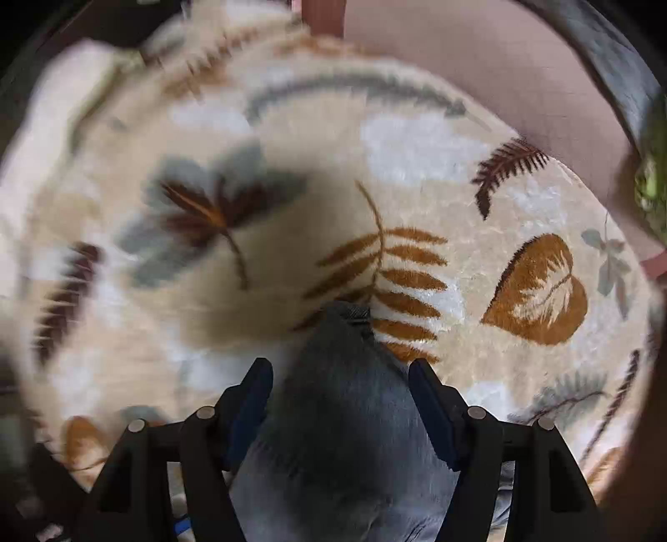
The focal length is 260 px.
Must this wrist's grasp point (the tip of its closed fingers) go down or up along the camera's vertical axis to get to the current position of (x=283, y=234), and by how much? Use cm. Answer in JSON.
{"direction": "up", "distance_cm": 7.6}

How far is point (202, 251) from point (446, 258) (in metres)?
0.177

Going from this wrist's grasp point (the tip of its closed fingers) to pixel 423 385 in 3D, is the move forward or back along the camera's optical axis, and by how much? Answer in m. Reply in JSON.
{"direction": "back", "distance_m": 0.033}

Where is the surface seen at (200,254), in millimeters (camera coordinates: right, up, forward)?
(-96, 27, 160)

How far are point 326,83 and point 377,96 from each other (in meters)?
0.052

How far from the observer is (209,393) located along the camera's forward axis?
0.146m

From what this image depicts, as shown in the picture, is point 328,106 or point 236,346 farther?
point 328,106

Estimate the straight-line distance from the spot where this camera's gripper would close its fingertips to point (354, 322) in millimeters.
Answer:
44

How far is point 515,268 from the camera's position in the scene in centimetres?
18.0

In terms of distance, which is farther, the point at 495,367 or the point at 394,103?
the point at 394,103

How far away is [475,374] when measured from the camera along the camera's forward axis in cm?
16.9

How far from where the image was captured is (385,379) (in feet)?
0.497

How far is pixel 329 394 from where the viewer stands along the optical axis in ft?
0.475

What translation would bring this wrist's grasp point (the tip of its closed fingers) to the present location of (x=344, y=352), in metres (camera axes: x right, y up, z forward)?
(0.003, 0.000, 0.025)

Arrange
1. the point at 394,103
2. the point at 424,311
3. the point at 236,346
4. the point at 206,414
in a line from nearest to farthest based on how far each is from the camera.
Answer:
the point at 206,414, the point at 236,346, the point at 424,311, the point at 394,103

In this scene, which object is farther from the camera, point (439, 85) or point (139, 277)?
point (439, 85)

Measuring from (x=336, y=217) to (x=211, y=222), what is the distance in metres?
0.091

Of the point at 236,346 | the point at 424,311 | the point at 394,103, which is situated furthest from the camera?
the point at 394,103

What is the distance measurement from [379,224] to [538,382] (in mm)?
201

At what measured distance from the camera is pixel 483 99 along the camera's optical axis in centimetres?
21.8

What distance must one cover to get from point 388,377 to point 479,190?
173mm

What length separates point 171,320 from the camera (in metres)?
0.151

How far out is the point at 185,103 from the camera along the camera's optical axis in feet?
0.598

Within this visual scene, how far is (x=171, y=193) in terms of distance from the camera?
16.9 cm

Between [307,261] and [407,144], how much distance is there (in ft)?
0.443

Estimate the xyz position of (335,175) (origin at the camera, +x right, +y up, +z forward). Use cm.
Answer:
(-0.2, 8.8, 17.8)

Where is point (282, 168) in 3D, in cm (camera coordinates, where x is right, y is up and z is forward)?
(-4.2, 9.5, 17.5)
